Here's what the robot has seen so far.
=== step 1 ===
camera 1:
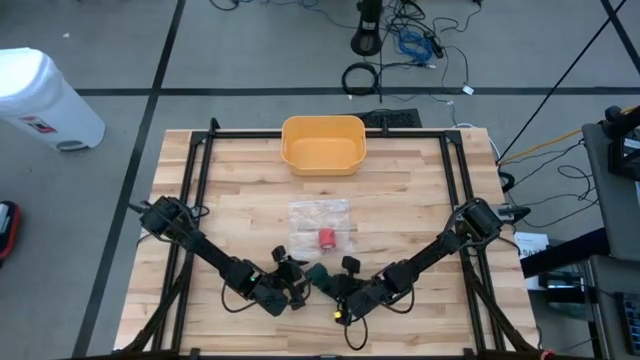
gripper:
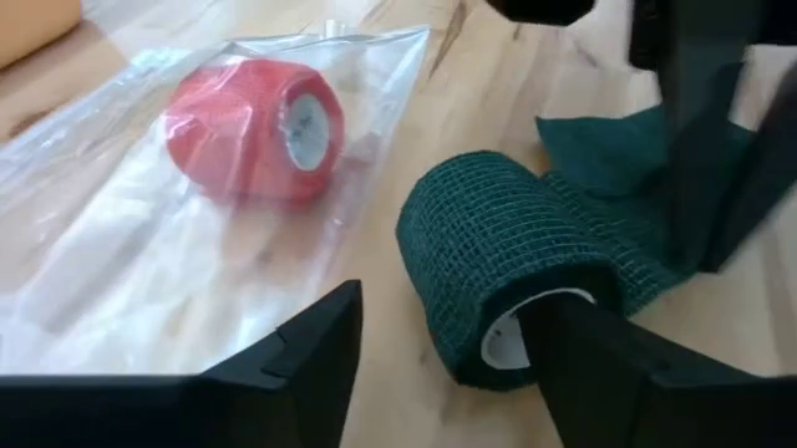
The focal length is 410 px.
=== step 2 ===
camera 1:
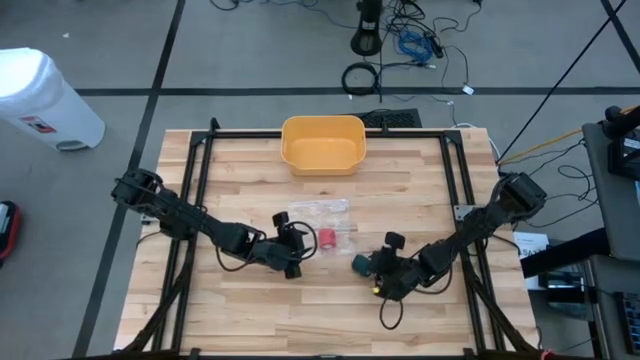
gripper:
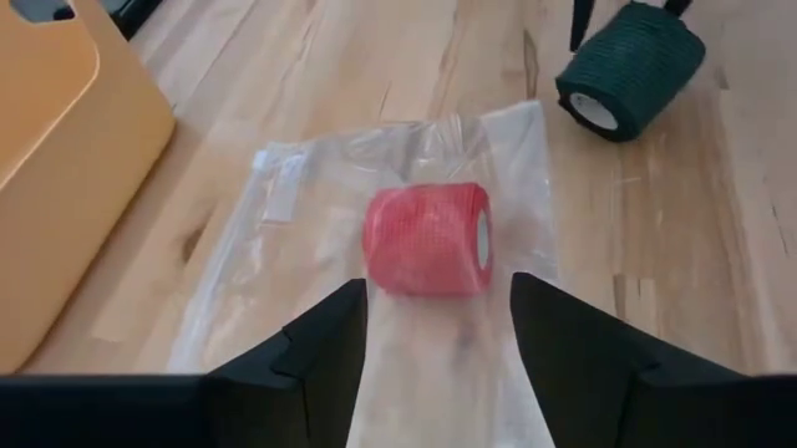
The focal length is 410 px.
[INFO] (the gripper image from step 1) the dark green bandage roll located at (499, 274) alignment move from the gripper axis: 1.3 cm to the right, 1.3 cm up.
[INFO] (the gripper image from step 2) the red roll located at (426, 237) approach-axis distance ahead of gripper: 7.6 cm.
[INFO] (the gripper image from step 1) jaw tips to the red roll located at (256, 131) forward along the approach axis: 5.7 cm.
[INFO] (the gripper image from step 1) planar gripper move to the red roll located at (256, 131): 6.5 cm to the left, 3.8 cm up.
